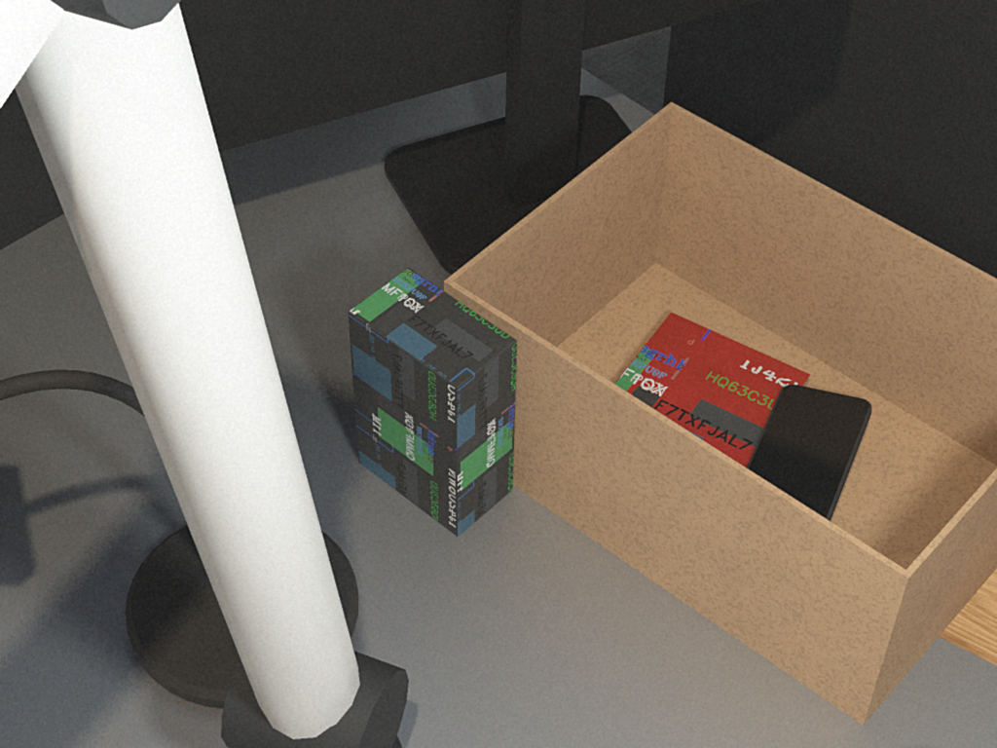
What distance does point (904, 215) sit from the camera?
2.023 meters

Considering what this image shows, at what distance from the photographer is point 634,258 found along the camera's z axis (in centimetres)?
149.1

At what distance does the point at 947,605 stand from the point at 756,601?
0.438ft

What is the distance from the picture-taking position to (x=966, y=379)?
1.356 metres

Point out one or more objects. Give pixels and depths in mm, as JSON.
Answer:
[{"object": "box", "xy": [433, 399], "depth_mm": 1247}]

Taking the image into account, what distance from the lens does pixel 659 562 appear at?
129.5cm

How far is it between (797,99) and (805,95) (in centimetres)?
1.4

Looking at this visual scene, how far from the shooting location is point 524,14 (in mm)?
1410

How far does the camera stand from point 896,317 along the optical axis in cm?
136.9

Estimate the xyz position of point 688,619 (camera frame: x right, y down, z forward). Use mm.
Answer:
(134, 173, 1294)

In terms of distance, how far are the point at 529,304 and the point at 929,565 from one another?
0.387 metres

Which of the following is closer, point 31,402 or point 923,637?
point 923,637

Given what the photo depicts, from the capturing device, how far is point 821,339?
144.1 cm

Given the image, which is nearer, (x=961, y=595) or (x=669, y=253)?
(x=961, y=595)

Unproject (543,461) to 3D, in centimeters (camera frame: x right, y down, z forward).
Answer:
(3.3, 6.3, 132.3)

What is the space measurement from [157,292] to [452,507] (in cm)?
63.3

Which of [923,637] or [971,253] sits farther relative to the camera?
[971,253]

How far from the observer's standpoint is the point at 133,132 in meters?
0.633
